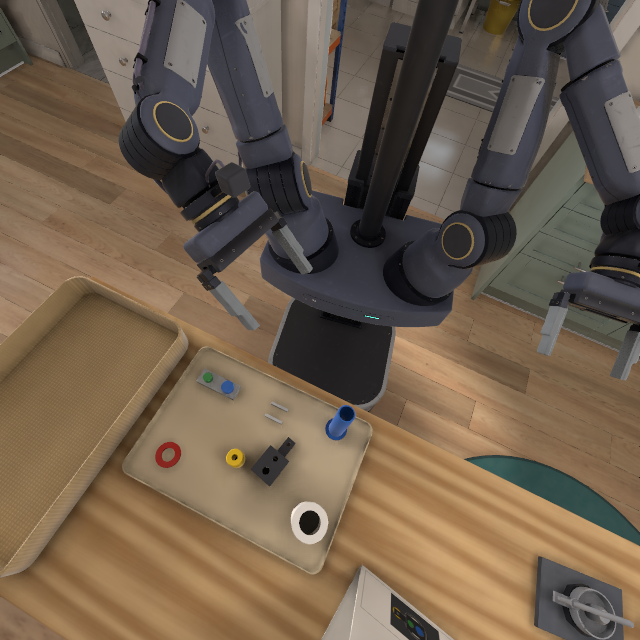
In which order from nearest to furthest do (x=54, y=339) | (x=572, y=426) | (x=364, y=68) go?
(x=54, y=339), (x=572, y=426), (x=364, y=68)

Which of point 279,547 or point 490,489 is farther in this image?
point 490,489

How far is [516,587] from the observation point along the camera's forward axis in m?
0.650

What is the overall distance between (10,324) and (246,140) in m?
1.678

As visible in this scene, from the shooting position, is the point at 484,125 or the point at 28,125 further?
the point at 484,125

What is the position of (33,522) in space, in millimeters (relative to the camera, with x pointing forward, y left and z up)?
(630, 511, -361)

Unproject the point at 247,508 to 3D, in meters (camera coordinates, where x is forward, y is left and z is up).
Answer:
(0.668, 0.137, -0.356)

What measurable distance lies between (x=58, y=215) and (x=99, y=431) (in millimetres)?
1756

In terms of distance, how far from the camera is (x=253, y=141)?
61.4cm

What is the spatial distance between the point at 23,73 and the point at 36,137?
0.710 m

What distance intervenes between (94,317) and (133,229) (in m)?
1.310

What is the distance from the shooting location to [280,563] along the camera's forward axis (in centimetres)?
63.7

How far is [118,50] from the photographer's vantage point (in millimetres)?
1637

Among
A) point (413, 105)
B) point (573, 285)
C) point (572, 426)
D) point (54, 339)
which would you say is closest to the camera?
point (573, 285)

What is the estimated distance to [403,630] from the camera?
0.556 meters

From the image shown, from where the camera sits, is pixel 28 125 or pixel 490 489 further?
pixel 28 125

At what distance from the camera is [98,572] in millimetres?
609

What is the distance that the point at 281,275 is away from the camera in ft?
2.679

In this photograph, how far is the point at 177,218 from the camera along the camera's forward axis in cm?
198.5

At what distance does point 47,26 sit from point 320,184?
207.6cm

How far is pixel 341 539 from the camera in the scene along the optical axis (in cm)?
66.2

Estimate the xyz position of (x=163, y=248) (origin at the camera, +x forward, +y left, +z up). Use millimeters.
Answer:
(1885, 835, 381)

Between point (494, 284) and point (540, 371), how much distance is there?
48.5cm
